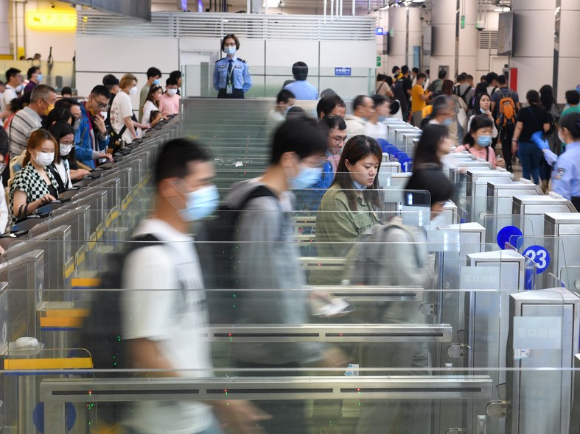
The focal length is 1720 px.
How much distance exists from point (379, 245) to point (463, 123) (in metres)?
17.4

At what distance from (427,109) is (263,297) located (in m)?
17.2

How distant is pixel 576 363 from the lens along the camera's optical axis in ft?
15.0

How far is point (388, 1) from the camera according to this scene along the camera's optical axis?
60597 millimetres

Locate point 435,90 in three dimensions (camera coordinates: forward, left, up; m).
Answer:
(34.27, -2.90, 2.52)

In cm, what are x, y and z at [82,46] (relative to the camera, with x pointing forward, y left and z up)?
(3665, 444, 364)

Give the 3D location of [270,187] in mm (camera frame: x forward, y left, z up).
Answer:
(5817, 65, 99)

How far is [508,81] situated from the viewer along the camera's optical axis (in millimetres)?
31590

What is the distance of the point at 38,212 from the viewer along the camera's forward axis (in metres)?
9.05

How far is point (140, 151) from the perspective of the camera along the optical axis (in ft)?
45.3

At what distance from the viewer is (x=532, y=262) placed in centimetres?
693

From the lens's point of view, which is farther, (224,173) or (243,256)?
(224,173)

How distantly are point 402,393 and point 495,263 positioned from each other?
2430mm

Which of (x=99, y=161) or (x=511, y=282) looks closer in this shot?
(x=511, y=282)

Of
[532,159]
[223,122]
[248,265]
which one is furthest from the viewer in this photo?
[532,159]

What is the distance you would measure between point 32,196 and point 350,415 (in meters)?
6.47

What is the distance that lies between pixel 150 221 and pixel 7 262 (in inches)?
76.4

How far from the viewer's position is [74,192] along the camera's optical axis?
10.5 m

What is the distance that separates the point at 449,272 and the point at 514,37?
960 inches

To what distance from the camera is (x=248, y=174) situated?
12780mm

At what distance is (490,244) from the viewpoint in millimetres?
7075

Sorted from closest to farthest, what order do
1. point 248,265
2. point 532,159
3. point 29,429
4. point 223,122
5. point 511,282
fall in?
point 29,429 → point 248,265 → point 511,282 → point 223,122 → point 532,159

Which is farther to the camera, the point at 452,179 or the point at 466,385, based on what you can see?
the point at 452,179
